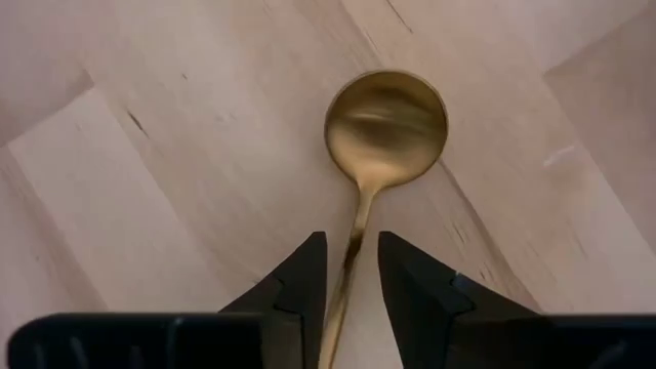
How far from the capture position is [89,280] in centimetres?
12.2

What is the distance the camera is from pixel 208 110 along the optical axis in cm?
12.0

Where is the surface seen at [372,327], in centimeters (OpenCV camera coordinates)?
(1.7, 5.1, 11.9)

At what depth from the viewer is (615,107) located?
117mm

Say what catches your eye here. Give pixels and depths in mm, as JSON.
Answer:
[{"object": "gold spoon", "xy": [381, 133], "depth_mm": 103}]

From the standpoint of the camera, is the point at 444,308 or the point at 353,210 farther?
the point at 353,210

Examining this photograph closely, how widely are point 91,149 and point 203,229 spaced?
51 mm

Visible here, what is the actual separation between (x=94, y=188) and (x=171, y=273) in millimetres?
42

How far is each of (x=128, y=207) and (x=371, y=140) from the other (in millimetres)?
91

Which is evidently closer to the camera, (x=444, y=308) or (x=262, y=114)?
(x=444, y=308)

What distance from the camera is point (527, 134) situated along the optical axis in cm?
11.8

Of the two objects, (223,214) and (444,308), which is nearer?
(444,308)

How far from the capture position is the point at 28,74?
121mm

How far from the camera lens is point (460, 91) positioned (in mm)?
118

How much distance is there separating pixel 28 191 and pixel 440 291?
0.477 ft

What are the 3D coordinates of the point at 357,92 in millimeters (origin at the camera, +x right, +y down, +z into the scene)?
(10, -29, 102)

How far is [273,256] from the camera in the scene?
0.393 feet

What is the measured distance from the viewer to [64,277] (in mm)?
122
